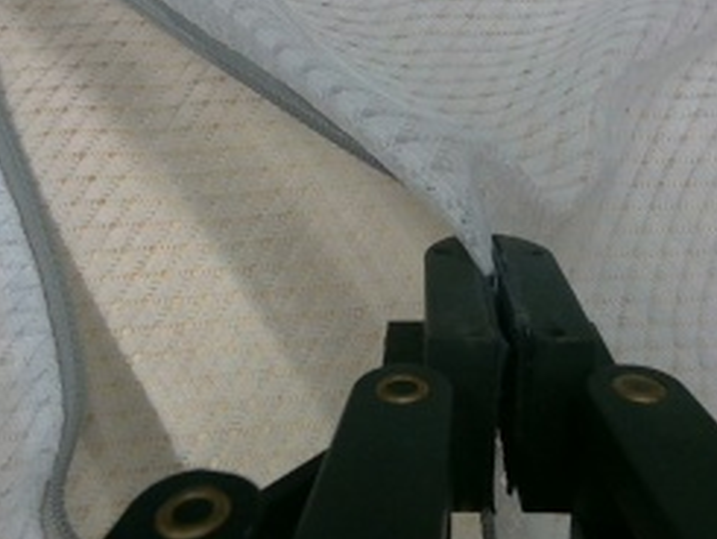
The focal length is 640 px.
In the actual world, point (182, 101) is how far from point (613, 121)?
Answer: 11.4 centimetres
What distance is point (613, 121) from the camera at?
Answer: 16.5 centimetres
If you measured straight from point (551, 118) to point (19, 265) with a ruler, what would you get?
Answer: 13.7 centimetres
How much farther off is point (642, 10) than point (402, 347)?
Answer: 7.6 centimetres
